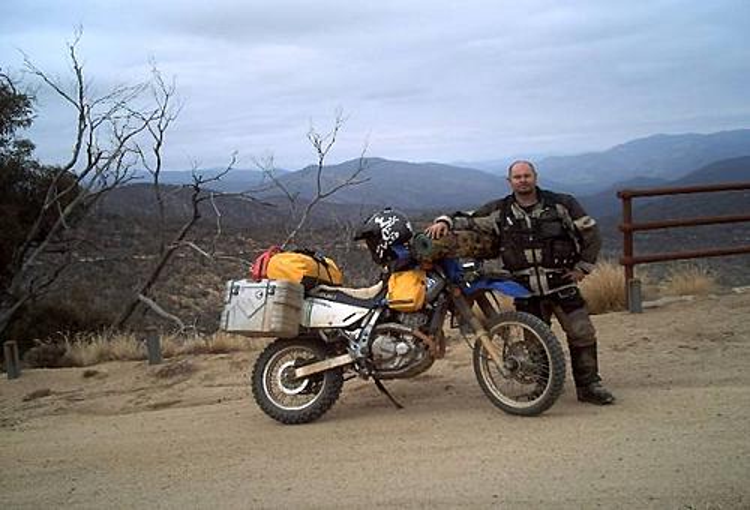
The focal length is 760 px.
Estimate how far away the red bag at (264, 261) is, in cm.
591.8
